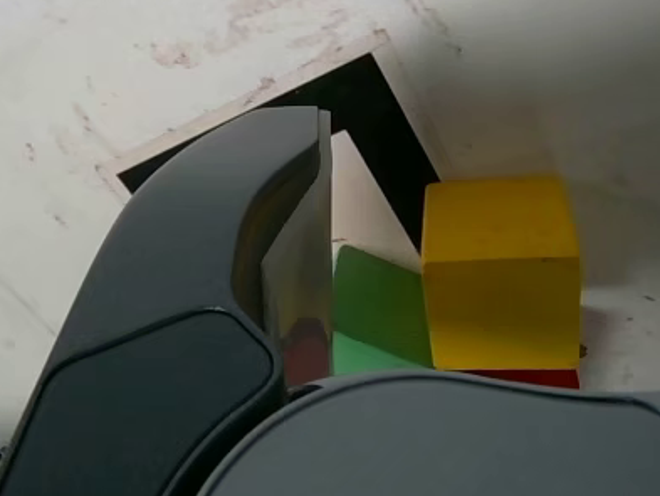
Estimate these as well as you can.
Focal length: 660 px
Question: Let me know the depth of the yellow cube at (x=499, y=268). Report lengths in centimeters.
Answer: Maybe 16.6 centimeters.

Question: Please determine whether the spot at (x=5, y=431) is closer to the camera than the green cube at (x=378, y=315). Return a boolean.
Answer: false

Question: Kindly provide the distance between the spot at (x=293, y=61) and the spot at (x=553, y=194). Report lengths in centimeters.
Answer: ~8.3 centimeters

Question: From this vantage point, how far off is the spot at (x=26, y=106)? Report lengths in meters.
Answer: I'd say 0.208 meters.

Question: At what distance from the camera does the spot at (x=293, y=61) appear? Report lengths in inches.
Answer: 7.3 inches or so.

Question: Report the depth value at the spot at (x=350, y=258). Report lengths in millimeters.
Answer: Roughly 221 millimeters.

